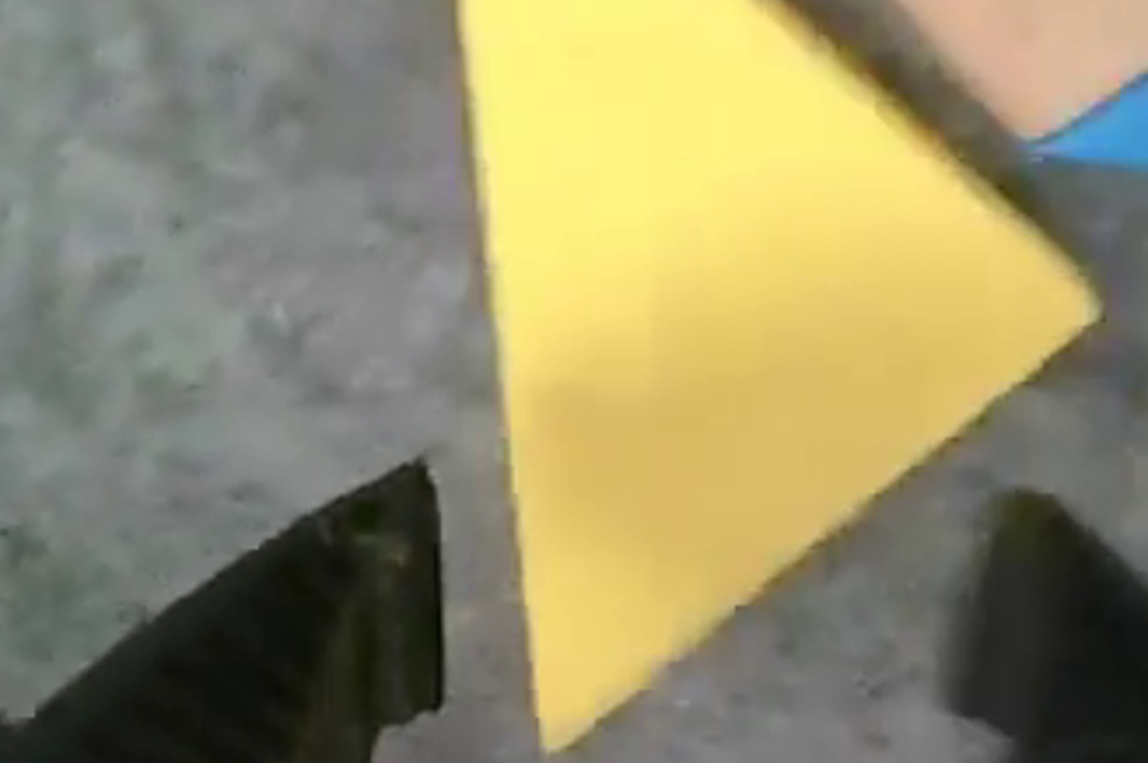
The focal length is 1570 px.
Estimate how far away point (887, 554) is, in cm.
15.1
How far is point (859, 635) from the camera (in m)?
0.156
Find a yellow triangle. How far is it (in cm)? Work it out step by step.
Position in the image: (698, 253)
Edges: (486, 236), (1018, 175)
Apparent span = √((1018 − 486)² + (236 − 175)²) = 535 px
True span ≈ 4.5 cm
Distance = focal length × true span / apparent span = 1570 × 4.5 / 535 = 13.2 cm
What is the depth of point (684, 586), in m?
0.142
